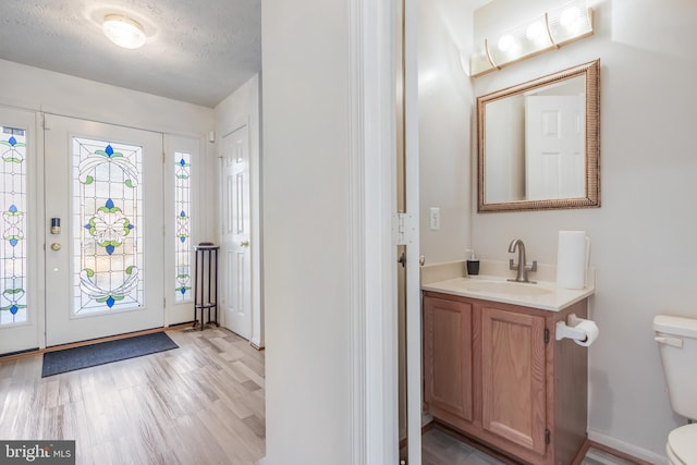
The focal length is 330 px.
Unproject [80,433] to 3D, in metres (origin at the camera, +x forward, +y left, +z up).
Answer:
(1.75, 1.44, -1.08)

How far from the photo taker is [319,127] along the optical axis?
1084 millimetres

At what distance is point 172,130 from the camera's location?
11.6 ft

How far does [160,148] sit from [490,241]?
3395mm

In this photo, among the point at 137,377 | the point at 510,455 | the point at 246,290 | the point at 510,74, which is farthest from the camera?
the point at 246,290

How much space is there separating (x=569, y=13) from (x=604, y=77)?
0.39 meters

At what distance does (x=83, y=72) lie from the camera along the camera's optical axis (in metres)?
2.95

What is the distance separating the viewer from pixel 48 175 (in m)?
2.92

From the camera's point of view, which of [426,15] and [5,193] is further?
[5,193]

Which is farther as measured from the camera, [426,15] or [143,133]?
[143,133]

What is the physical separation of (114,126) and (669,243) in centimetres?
432

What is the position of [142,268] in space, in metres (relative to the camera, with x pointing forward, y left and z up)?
(3.41, 2.16, -0.38)

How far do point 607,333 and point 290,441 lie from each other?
1.61 metres

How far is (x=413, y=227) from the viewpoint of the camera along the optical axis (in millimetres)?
1014

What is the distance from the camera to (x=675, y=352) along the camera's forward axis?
134cm

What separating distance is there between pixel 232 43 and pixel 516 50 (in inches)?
79.8

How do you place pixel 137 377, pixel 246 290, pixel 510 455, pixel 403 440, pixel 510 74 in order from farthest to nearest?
pixel 246 290, pixel 137 377, pixel 510 74, pixel 510 455, pixel 403 440

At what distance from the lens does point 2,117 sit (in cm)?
273

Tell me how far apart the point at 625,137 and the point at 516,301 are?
100cm

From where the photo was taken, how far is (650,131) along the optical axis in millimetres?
1518

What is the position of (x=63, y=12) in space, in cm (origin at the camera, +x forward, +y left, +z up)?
(213, 186, 144)

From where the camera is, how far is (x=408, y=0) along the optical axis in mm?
994

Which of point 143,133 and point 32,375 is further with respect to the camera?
point 143,133
